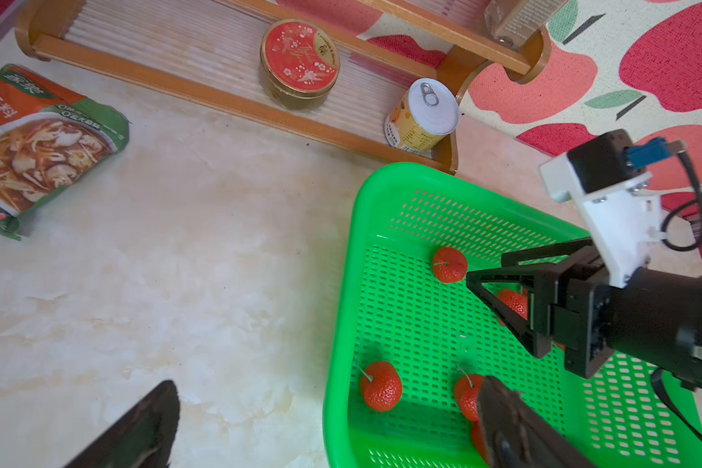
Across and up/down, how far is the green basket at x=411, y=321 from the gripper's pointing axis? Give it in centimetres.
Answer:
It's 10 centimeters to the right and 15 centimeters down in the gripper's frame.
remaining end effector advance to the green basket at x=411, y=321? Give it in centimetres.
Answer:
The green basket: 19 centimeters.
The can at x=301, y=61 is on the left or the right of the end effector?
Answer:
Left, that's it.
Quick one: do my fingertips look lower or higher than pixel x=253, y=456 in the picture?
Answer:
The fingertips are higher in the picture.
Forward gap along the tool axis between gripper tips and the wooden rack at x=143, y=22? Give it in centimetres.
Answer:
Around 37 centimeters to go.
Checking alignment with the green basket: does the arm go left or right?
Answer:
Right, no doubt.
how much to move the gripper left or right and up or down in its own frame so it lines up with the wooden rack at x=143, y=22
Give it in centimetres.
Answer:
The in-plane displacement from the gripper axis to the wooden rack at x=143, y=22 amounts to 22 centimeters to the left and 13 centimeters up.
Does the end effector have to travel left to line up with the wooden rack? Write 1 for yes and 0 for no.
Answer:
1
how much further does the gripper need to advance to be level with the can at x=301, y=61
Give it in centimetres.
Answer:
Close to 34 centimeters.
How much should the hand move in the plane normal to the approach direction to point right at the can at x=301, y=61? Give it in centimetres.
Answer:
In the tool frame, pointing the fingers straight at the can at x=301, y=61 calls for a shift of 3 centimeters to the left and 9 centimeters up.
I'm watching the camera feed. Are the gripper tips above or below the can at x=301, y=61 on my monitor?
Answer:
In the photo, the gripper tips are below the can at x=301, y=61.
